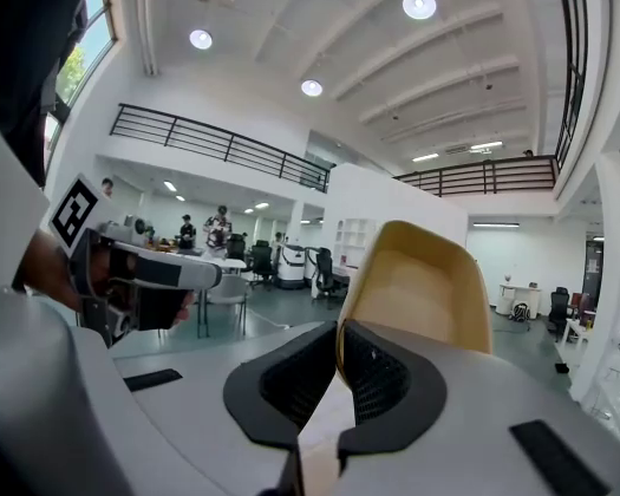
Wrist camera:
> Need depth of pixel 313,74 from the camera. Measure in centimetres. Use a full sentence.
Pixel 313,74 has a depth from the camera of 420.2 cm.
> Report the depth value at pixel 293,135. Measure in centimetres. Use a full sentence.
Along the camera's viewing axis, pixel 293,135 is 487.3 cm out.
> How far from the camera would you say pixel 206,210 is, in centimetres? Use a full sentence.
Measured from the camera, pixel 206,210 is 742.2 cm away.
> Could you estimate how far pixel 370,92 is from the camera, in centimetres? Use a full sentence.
The range from the camera to pixel 370,92 is 442.6 cm.
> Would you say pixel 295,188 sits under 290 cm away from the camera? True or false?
false
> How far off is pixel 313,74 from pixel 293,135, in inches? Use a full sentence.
As the crow flies, pixel 293,135 to pixel 313,74 is 85.4 in.
